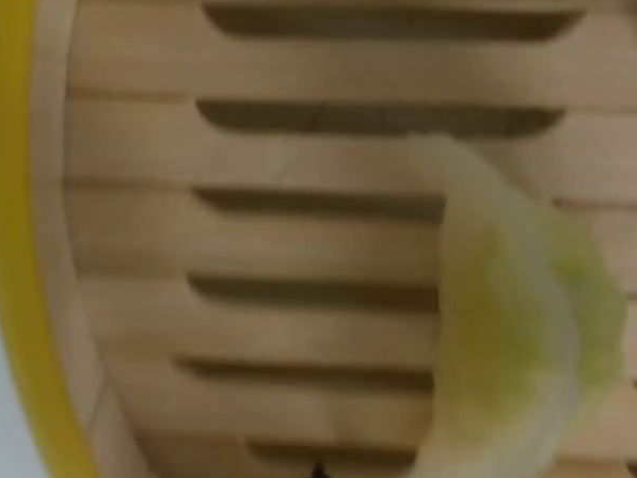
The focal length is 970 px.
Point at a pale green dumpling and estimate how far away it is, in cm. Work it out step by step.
Pixel: (506, 344)
Edges: (438, 330), (621, 344)
Size in the image = sqrt((621 - 438)^2 + (344 - 330)^2) = 184 px
Real size ≈ 2.8 cm
Distance = focal length * real size / size in the image = 970 * 2.8 / 184 = 14.8 cm
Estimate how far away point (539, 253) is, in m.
0.14
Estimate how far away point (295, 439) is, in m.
0.15
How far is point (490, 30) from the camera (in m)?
0.14
